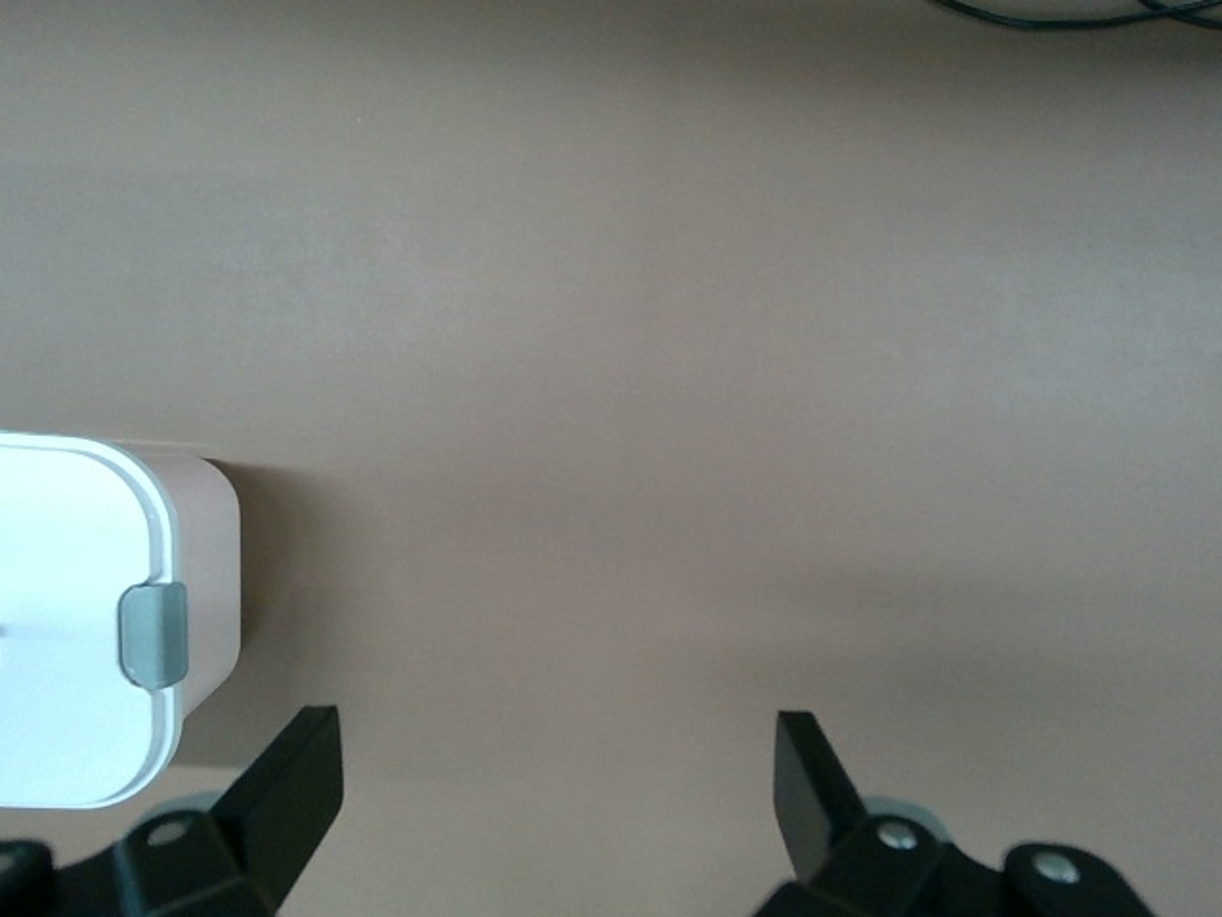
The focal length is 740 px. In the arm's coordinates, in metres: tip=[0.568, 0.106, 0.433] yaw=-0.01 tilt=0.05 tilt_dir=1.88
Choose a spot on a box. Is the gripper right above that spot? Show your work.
Box: at (96, 623)
Going straight down, the gripper lands at: (606, 501)
Error right in the image: about -0.312 m
Error up in the image: about -0.053 m
Image right, in the arm's axes = (cos(yaw), sin(yaw)) = (cos(-0.01), sin(-0.01)) = (1.000, -0.010)
Image up, in the arm's axes = (-sin(yaw), cos(yaw)) = (0.010, 1.000)
Move = error right * image right + error up * image up = -0.312 * (1.000, -0.010) + (-0.053) * (0.010, 1.000) = (-0.313, -0.050) m
Target = tip + move = (0.568, 0.106) + (-0.313, -0.050) = (0.255, 0.056) m
Distance to move = sqrt((-0.313)^2 + (-0.050)^2) = 0.317 m
Lined up (within 0.02 m)? 0.317 >= 0.02, so no
